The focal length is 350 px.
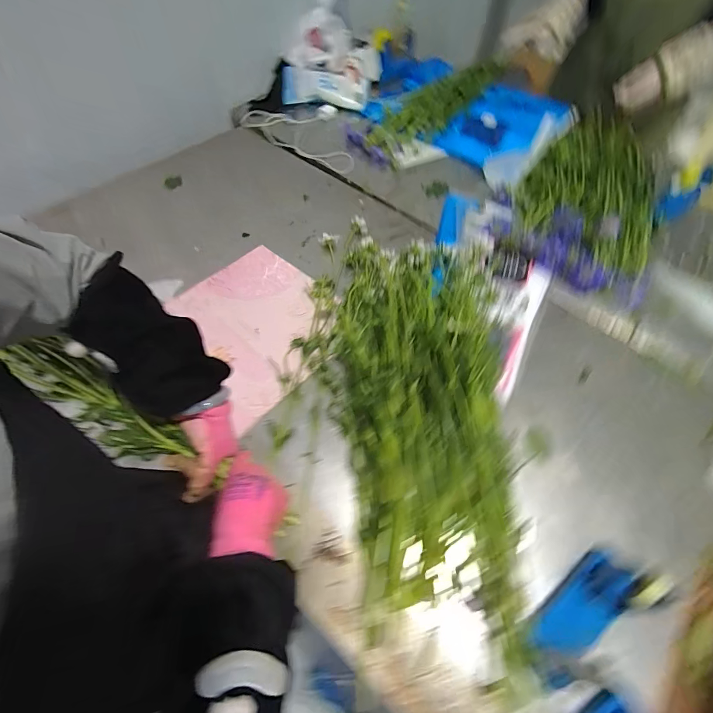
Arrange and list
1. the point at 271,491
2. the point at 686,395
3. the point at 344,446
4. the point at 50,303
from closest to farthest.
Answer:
the point at 50,303
the point at 271,491
the point at 344,446
the point at 686,395

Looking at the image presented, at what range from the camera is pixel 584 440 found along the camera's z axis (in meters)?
0.647

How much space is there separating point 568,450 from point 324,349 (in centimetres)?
49.2

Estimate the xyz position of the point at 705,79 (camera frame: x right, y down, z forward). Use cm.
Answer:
(112.0, -88.9, 112.6)

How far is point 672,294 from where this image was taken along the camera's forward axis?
32.79 inches

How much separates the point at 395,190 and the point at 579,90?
98.1 centimetres

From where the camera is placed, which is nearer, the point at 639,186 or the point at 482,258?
the point at 482,258

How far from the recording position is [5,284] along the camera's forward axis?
275mm

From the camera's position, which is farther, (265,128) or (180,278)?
(265,128)

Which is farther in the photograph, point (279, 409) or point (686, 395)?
point (686, 395)

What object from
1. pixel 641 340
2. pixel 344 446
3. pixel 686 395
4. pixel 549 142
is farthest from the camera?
pixel 549 142

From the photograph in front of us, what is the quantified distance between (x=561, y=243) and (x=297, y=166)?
80.2cm

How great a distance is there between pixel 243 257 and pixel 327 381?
0.415 meters

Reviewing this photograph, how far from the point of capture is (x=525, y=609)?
1.610 feet

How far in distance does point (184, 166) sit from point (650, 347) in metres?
1.345

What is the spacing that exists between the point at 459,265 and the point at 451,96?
74.8cm

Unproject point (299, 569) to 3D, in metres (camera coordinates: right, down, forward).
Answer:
(-0.084, 0.314, 0.516)

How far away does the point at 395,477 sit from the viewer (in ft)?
1.754

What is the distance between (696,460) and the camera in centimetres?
64.3

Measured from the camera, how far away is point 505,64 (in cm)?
126.9

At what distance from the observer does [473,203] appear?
97.6 centimetres

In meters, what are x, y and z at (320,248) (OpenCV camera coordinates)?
(-0.091, -0.274, 0.886)

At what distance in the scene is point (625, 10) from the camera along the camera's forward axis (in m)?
1.141
